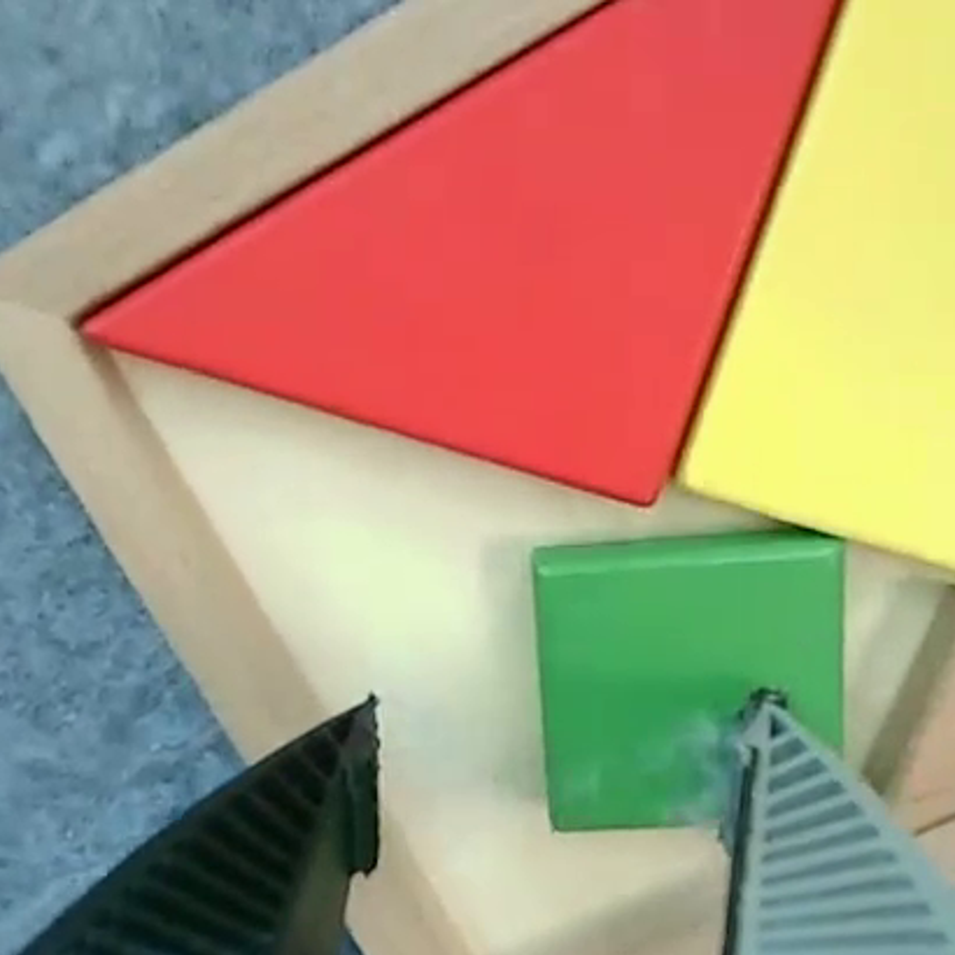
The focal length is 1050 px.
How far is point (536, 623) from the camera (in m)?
0.121
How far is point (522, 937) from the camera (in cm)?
13.5
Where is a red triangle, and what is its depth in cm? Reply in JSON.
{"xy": [501, 285], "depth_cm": 11.2}
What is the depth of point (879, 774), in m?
0.127
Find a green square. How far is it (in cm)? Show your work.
Location: (658, 630)
Opposite edges: (540, 690), (842, 670)
Size in the image = √((842 − 540)² + (690 − 670)²) = 303 px
Physical size ≈ 3.4 cm
Distance from the camera = focal length × physical size ÷ size in the image = 1050 × 3.4 ÷ 303 = 11.8 cm
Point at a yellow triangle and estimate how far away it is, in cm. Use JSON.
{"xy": [932, 394], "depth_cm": 11.0}
